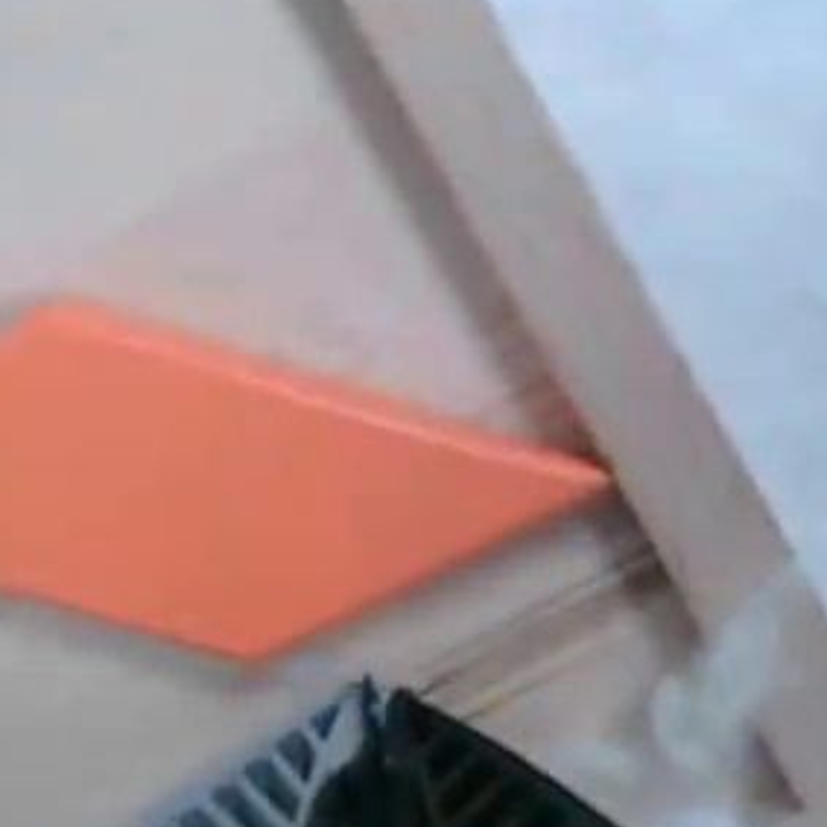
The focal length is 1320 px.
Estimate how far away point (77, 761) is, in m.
0.142
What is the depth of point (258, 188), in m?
0.129
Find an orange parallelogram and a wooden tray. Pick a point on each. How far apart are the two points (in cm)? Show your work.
Orange parallelogram: pixel (127, 471), depth ~ 13.2 cm
Wooden tray: pixel (153, 54), depth ~ 12.6 cm
Difference across the image ~ 4.0 cm
Depth difference = 13.2 - 12.6 = 0.6 cm
Distance = sqrt(difference across the image**2 + depth difference**2) = sqrt(4.0**2 + 0.6**2) = 4.0 cm
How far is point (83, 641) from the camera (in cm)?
13.9
